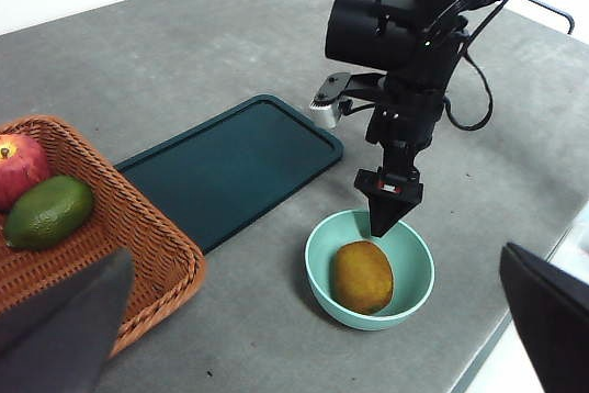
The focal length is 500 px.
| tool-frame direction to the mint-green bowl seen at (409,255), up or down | down |
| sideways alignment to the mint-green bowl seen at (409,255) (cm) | 8.9 to the right |
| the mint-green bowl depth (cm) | 49.3 |
